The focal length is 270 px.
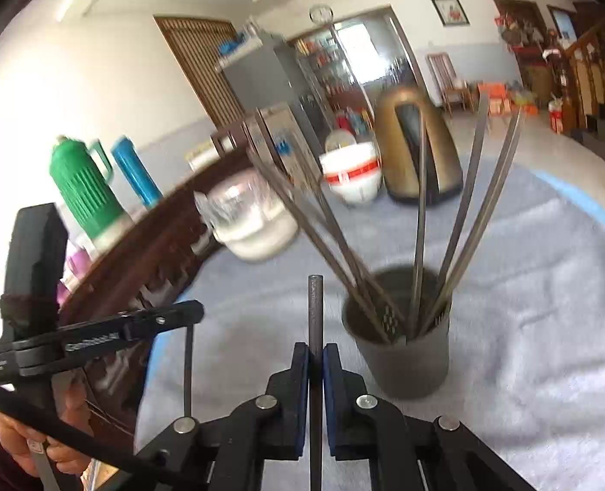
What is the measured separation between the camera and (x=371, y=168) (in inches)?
19.05

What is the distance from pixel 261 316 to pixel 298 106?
107.19 inches

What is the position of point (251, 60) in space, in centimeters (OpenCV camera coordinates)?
(-56.7, -204.3, 233.9)

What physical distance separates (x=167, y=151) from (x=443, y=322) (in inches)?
85.05

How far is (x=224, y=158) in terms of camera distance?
32.20 inches

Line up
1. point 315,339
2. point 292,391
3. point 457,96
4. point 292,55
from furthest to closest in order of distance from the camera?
point 457,96 → point 292,55 → point 315,339 → point 292,391

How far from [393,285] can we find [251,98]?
3.030 meters

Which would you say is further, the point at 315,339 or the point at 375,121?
the point at 375,121

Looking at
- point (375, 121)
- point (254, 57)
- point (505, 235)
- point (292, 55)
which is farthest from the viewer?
point (292, 55)

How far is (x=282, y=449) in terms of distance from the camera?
5.8 cm

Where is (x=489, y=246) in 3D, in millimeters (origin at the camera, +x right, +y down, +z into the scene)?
(252, -7, 296)

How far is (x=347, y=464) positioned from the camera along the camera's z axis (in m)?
0.167

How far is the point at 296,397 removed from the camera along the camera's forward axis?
78 millimetres

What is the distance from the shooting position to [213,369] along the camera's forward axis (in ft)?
1.096

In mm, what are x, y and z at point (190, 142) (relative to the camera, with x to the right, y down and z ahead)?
(-958, -909, 2022)

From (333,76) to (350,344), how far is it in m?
4.660

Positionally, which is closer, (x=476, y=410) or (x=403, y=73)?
(x=476, y=410)

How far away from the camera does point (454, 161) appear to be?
0.411 meters

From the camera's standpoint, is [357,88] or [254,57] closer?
[254,57]

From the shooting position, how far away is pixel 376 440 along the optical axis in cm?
5.6

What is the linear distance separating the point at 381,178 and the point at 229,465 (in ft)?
1.744

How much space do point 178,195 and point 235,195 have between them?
26.8 centimetres

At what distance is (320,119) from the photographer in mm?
3117
